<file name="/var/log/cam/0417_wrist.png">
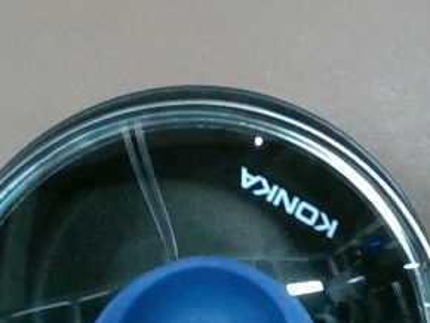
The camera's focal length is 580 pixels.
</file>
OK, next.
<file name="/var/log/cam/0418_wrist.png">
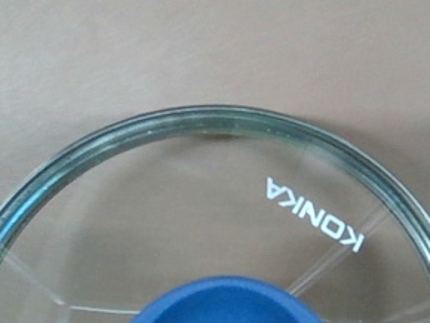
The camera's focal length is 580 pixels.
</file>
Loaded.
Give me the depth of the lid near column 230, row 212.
About 223 millimetres.
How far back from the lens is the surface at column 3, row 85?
About 243 millimetres.
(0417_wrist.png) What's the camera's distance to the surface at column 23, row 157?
About 190 millimetres.
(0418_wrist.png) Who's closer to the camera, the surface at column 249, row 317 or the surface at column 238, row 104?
The surface at column 249, row 317.
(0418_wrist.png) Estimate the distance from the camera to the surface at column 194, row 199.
About 224 millimetres.
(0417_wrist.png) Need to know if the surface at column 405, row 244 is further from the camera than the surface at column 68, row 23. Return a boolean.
False
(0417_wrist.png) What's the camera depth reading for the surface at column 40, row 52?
About 278 millimetres.
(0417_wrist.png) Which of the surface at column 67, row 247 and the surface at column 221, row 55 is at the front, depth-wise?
The surface at column 67, row 247.
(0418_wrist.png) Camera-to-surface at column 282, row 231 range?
About 221 millimetres.
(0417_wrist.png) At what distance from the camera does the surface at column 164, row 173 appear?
About 204 millimetres.
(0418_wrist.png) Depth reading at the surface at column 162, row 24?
About 232 millimetres.
